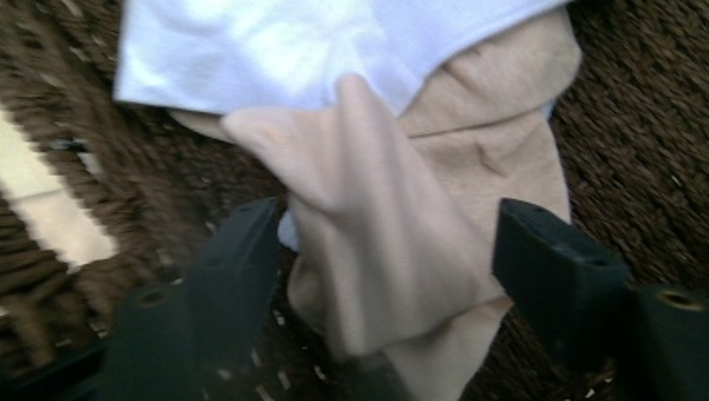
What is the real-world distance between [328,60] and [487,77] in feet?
0.200

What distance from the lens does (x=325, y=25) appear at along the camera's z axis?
0.144 meters

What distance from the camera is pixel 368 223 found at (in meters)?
0.098

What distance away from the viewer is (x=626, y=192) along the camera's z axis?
0.154 m

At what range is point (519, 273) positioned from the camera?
86 millimetres

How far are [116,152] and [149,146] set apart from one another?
26 millimetres

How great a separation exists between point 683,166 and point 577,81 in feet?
0.186

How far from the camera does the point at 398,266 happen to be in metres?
0.100

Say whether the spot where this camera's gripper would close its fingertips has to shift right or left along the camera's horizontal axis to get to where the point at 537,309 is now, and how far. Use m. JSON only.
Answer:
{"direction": "right", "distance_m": 0.031}

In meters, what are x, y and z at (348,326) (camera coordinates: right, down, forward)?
(-0.001, 0.039, 0.112)

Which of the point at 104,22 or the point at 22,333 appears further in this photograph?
the point at 104,22

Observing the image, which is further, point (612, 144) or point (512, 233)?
point (612, 144)

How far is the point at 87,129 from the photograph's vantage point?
0.118 metres

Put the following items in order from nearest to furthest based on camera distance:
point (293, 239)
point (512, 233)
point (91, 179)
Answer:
1. point (512, 233)
2. point (91, 179)
3. point (293, 239)

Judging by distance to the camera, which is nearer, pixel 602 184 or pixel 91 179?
pixel 91 179

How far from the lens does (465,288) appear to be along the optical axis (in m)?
0.109

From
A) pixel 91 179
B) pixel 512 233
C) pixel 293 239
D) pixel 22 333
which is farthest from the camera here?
pixel 293 239

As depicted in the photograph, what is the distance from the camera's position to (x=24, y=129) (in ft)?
0.351

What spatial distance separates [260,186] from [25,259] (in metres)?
0.092

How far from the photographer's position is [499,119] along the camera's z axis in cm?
13.1

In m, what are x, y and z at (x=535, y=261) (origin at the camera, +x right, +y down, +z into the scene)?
(0.040, 0.013, 0.079)

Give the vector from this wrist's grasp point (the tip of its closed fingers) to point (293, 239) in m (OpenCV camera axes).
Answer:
(-0.033, 0.008, 0.037)

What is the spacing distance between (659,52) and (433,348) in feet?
0.502

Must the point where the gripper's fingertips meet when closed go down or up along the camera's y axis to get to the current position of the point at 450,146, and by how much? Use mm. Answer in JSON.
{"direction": "up", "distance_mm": 29}

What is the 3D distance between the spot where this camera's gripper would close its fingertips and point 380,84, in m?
0.059

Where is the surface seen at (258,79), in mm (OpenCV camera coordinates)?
(-38, -50, 147)

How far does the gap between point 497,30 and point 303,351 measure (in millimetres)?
144
